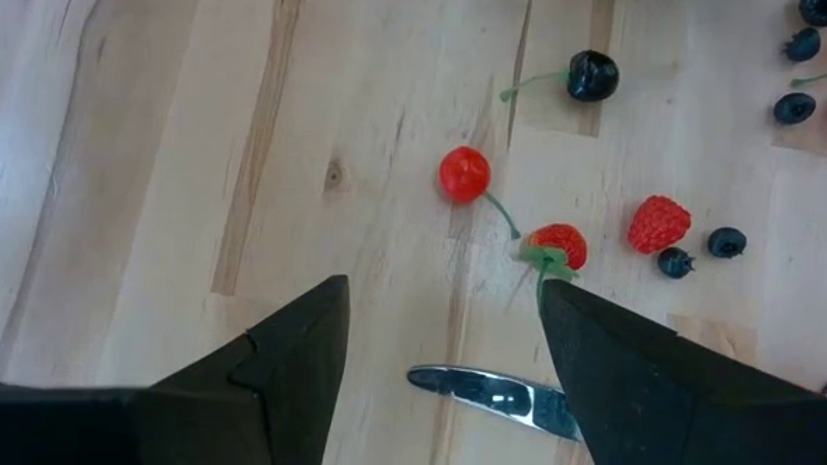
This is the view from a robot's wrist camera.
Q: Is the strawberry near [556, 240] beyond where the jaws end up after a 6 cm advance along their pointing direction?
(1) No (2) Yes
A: (2) Yes
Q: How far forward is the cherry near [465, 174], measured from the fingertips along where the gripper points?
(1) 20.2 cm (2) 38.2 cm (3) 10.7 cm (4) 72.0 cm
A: (3) 10.7 cm
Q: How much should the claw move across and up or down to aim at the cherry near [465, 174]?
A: Right 1.7 cm / up 0.2 cm.
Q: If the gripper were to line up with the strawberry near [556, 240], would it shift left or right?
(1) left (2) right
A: (2) right
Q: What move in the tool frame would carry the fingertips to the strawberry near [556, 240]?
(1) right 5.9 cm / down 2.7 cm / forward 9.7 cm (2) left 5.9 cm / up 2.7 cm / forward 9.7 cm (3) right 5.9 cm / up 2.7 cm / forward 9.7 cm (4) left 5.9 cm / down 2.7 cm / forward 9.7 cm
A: (1) right 5.9 cm / down 2.7 cm / forward 9.7 cm
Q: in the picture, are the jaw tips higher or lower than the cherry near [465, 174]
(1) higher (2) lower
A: (2) lower
